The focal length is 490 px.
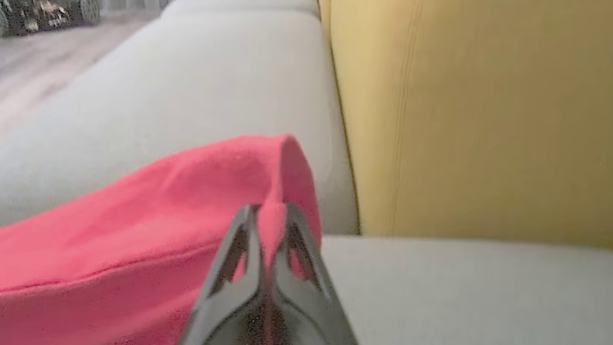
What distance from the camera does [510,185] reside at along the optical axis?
0.536m

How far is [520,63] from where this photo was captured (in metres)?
0.476

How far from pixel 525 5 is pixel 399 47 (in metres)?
0.115

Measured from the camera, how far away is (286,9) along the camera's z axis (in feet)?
5.409

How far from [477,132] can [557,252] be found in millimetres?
135

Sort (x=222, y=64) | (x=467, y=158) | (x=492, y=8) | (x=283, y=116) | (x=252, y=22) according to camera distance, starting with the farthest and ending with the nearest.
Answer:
(x=252, y=22) > (x=222, y=64) > (x=283, y=116) > (x=467, y=158) > (x=492, y=8)

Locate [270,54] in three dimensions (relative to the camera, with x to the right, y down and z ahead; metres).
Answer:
(-0.078, -0.252, 1.061)

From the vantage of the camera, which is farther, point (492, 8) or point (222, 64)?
point (222, 64)

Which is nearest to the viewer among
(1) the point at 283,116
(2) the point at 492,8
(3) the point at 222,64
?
(2) the point at 492,8

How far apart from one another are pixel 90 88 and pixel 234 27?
1.611 feet

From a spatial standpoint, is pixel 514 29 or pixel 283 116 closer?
pixel 514 29

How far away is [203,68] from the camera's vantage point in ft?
3.184

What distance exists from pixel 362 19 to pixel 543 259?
37.5cm

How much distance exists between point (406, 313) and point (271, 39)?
0.930 meters

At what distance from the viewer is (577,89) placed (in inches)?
19.16

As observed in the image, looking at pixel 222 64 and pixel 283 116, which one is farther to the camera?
pixel 222 64

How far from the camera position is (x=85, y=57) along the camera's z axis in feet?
8.005

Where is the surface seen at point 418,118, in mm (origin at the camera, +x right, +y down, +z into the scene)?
(113, -54, 516)

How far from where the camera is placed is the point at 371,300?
1.291 ft

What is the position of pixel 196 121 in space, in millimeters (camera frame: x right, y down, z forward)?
(-167, -77, 738)

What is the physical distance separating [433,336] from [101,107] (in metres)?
0.651

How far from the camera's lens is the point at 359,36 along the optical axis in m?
0.704

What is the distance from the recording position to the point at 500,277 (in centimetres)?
43.1
